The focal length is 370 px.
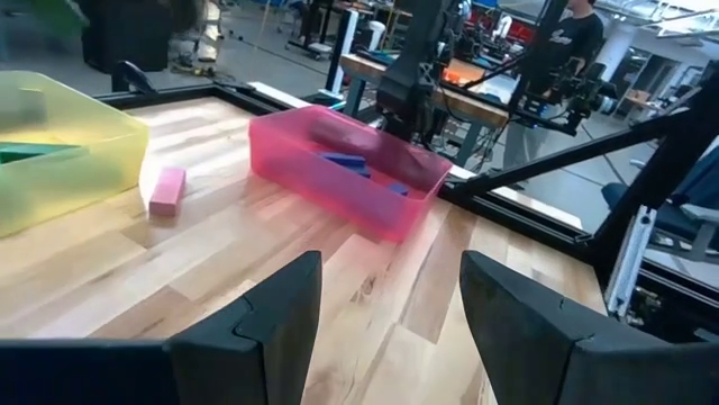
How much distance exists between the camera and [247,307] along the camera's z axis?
0.07m

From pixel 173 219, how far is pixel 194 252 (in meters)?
0.06

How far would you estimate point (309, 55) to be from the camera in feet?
17.18

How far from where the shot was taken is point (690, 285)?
0.57 meters

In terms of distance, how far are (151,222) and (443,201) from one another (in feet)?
1.38

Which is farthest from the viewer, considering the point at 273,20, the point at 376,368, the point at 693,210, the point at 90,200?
the point at 273,20

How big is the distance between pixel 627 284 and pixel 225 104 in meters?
0.72

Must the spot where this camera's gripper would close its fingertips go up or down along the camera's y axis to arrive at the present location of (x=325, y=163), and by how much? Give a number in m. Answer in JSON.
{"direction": "up", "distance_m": 0.070}

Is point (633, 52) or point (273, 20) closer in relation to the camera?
point (633, 52)

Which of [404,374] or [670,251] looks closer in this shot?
[404,374]

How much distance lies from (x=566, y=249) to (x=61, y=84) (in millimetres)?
712

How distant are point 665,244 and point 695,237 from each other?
0.14m

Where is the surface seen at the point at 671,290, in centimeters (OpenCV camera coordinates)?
(46.2, 12.7, 53.8)

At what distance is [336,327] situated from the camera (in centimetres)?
31.5

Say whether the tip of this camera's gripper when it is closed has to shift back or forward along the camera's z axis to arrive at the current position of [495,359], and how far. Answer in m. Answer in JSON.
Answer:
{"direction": "back", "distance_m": 0.025}

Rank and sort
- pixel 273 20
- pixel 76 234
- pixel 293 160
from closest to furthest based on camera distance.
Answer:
pixel 76 234, pixel 293 160, pixel 273 20

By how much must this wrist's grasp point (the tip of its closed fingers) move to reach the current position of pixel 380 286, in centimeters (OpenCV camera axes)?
(0.9, 6.4, 26.8)

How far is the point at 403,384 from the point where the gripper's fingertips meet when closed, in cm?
21.5

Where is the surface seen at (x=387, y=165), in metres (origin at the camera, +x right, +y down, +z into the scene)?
(0.042, -0.066, 0.610)

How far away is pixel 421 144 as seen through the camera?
1.942ft

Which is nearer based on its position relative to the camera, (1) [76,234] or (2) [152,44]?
(1) [76,234]

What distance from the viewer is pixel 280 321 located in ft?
0.22

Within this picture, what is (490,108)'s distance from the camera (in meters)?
1.62

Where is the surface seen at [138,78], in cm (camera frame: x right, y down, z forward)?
(-36.0, -20.5, 58.0)

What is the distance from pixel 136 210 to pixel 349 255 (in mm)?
226

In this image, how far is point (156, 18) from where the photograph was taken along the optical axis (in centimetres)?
318.5

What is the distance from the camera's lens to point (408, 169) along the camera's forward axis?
596 mm
